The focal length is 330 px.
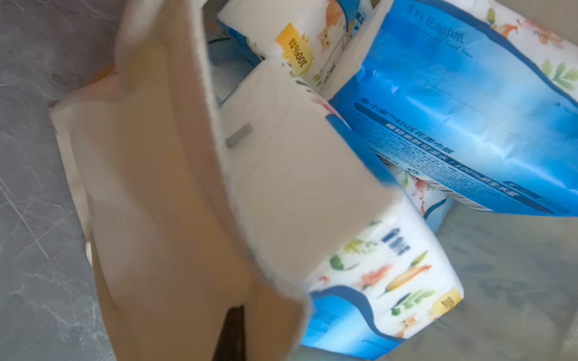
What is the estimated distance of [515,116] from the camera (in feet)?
0.506

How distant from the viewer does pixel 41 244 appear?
0.278 m

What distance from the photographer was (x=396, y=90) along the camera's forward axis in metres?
0.145

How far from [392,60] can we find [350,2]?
4.1 centimetres

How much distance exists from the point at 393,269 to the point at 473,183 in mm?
71

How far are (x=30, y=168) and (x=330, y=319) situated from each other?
0.285 metres

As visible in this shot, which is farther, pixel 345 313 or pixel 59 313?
pixel 59 313

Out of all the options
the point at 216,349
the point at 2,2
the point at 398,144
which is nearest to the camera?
the point at 216,349

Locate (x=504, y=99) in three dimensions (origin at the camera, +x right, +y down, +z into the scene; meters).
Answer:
(0.093, -0.035, 0.153)

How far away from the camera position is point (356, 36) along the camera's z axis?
163mm

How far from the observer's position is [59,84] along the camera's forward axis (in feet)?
0.926

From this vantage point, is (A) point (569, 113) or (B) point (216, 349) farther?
(A) point (569, 113)

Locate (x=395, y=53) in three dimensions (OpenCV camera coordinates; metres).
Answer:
(0.046, -0.053, 0.145)

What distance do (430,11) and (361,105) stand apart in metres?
0.049

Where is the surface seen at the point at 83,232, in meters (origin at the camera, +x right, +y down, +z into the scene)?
(-0.191, 0.045, 0.293)

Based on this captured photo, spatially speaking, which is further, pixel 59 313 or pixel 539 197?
pixel 59 313

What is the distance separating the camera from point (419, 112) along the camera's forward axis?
14.9 cm

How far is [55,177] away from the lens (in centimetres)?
28.2

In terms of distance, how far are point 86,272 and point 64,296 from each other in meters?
0.024

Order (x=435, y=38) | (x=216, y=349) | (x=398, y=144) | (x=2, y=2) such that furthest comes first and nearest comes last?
(x=2, y=2)
(x=398, y=144)
(x=435, y=38)
(x=216, y=349)

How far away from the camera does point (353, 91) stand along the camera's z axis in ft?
0.492

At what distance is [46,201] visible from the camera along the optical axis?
10.98 inches

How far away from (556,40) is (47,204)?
0.372m
